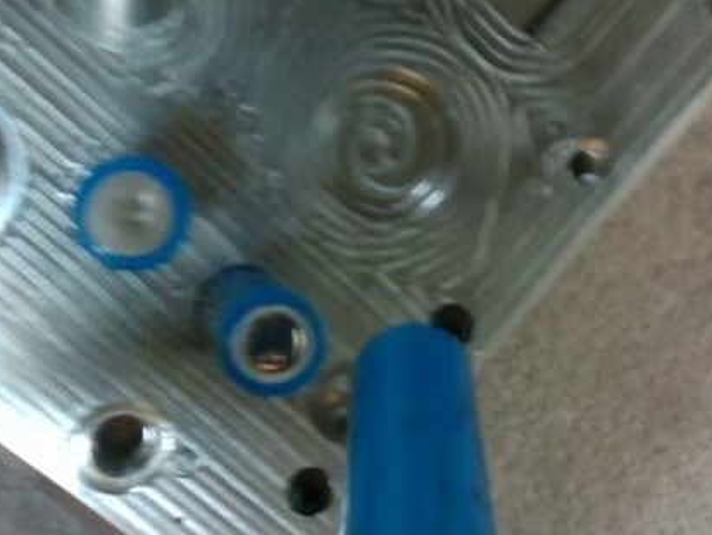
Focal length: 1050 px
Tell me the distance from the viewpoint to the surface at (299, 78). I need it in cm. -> 21 cm
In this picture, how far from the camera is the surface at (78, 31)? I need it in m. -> 0.20 m
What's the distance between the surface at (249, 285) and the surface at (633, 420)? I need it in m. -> 0.14 m
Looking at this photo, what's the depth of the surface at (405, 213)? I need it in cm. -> 22 cm
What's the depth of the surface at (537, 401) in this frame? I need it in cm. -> 29 cm
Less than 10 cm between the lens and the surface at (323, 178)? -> no
